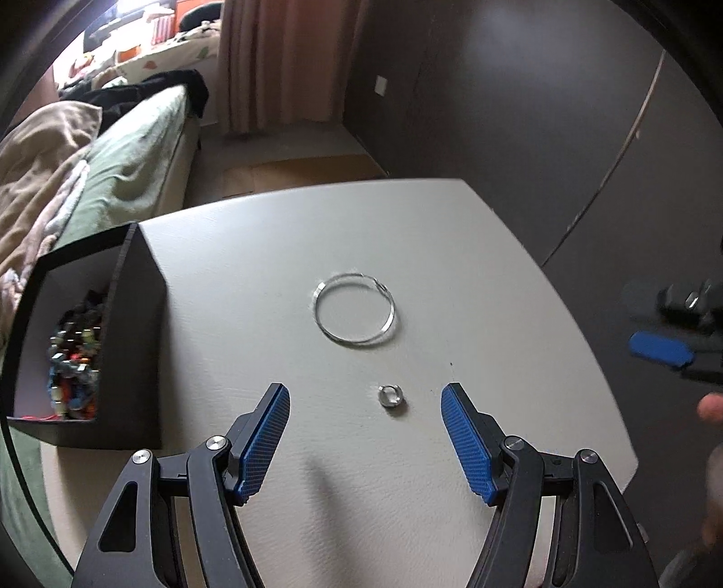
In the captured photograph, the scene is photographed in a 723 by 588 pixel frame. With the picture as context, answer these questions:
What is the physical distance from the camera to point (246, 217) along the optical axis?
8.04 inches

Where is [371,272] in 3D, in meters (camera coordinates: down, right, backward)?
(-0.029, 0.005, -0.191)

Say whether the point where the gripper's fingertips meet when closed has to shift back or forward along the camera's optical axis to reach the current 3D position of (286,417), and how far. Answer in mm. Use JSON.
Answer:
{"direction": "back", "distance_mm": 23}

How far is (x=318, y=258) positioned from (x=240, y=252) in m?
0.06

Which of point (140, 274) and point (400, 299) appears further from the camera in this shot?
point (400, 299)

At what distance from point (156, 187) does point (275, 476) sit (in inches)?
25.12

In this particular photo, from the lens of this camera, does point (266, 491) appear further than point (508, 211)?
No

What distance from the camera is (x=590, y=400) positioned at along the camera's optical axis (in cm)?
15.7

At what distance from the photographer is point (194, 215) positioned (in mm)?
199

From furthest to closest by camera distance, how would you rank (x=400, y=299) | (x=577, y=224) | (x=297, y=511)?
1. (x=577, y=224)
2. (x=400, y=299)
3. (x=297, y=511)

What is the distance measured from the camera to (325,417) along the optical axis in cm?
13.5

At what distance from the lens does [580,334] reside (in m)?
0.19

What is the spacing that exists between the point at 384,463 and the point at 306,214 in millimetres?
189

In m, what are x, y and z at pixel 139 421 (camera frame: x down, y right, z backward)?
(0.050, -0.105, -0.091)

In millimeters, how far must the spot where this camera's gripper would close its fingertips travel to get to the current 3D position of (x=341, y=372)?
23

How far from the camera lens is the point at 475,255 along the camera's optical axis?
0.22 meters

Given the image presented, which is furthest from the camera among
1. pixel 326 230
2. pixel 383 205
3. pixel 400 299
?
pixel 383 205

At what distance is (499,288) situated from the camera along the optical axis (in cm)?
20.2

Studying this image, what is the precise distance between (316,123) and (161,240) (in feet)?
5.05

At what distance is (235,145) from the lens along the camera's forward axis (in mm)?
1109

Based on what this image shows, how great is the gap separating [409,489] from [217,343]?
13.3cm

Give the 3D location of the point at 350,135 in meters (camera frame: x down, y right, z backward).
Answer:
(-0.981, -0.072, -1.295)

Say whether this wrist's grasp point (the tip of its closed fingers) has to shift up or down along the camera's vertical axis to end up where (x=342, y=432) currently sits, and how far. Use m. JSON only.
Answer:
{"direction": "down", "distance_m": 0.025}

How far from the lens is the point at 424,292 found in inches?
7.43

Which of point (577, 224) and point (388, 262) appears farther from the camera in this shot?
point (577, 224)

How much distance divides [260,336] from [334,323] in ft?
0.14

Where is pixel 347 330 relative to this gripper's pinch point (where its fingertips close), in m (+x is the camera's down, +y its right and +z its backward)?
(-0.025, -0.009, -0.034)
